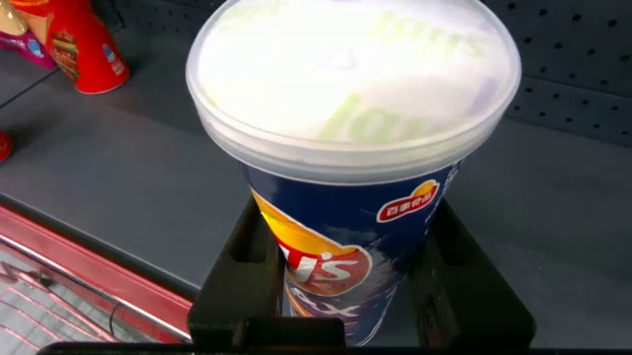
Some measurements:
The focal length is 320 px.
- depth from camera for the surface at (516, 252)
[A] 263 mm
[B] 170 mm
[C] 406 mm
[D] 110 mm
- A
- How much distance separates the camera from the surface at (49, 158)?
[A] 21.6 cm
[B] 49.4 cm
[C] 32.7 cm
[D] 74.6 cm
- C
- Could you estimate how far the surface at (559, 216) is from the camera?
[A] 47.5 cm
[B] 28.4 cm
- B
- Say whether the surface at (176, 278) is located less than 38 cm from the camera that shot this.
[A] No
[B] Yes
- B
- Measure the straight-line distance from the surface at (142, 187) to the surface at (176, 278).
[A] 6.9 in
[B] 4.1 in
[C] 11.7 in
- B
